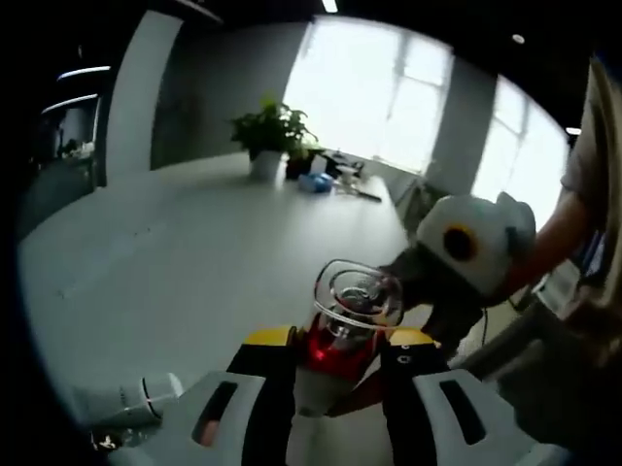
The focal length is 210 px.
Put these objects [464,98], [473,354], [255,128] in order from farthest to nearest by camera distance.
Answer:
[464,98]
[255,128]
[473,354]

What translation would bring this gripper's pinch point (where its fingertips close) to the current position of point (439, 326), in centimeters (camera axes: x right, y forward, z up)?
(8.6, 0.7, -1.7)

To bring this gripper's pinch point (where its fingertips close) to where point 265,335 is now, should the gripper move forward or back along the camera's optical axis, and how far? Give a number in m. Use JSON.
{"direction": "back", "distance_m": 0.030}

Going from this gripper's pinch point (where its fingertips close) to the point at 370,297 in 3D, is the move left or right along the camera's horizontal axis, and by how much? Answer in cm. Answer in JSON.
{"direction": "right", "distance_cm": 2.0}

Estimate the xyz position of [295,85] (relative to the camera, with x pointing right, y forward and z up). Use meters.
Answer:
(-0.371, 1.742, 1.648)

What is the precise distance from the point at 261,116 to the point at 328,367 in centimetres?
89.1

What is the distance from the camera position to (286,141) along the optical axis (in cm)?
76.9

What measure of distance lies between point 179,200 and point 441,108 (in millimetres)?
2327

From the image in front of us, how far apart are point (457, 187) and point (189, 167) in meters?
2.384

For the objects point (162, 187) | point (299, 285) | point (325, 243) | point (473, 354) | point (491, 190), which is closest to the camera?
point (473, 354)

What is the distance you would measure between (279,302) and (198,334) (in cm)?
12.3

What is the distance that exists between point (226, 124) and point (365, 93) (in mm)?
1610

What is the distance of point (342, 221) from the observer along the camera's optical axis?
586 millimetres

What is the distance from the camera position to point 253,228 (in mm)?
436

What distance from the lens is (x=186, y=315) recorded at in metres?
0.203

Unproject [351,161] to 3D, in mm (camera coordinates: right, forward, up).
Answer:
(149, 1399, 555)

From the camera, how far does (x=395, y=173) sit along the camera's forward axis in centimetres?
204.3

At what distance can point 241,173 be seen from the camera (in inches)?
33.12

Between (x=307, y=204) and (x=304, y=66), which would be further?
(x=304, y=66)

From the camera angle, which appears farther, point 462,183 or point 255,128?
point 462,183

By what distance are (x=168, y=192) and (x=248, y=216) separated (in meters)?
0.328

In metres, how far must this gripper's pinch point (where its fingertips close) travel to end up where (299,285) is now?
0.198

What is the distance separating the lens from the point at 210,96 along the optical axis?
68.47 inches

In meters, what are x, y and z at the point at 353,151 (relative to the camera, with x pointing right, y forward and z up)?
(0.242, 2.039, 0.925)

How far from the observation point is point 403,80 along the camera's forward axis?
1.573 m

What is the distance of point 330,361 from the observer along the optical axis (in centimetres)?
8.2

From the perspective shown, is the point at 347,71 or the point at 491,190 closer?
the point at 347,71
